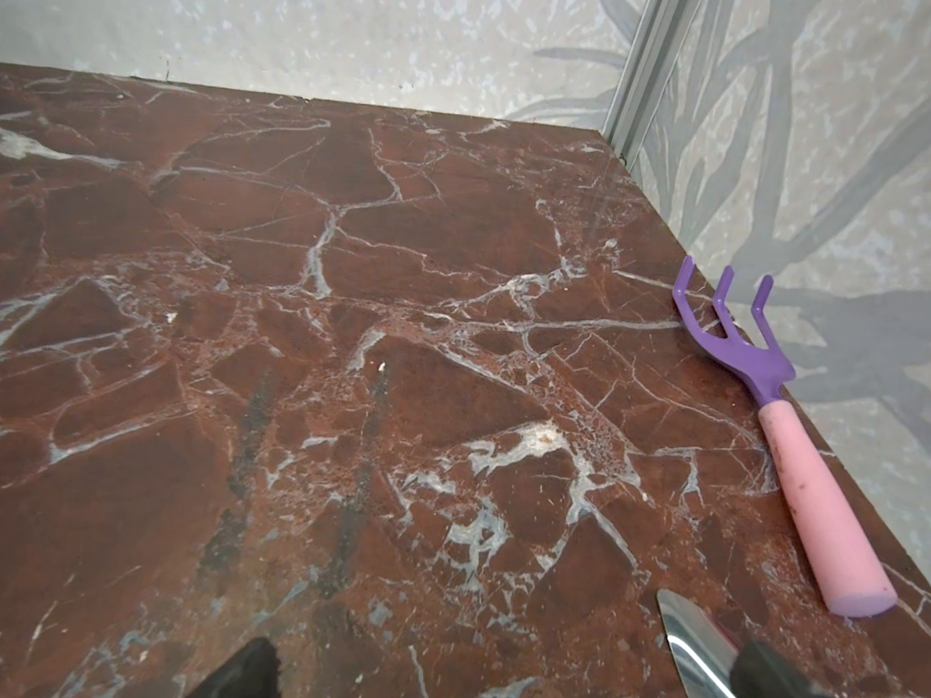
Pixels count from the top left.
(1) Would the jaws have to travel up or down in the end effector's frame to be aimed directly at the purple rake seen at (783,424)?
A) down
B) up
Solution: A
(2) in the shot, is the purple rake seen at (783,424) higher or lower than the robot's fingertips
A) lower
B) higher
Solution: B
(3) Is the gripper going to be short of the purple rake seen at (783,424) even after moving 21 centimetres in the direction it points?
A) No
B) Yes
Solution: A
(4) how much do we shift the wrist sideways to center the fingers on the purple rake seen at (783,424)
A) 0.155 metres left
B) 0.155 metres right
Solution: B
